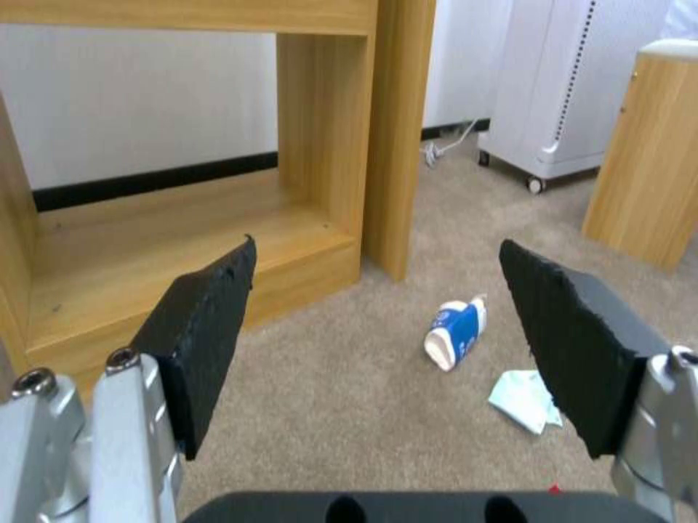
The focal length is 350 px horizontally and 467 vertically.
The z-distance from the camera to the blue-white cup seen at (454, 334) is 0.63 m.
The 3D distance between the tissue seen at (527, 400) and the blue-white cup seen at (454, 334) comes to 0.14 m.
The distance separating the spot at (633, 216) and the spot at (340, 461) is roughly 0.99 m.
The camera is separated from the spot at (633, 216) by 0.98 m.
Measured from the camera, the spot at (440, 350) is 0.63 m away.
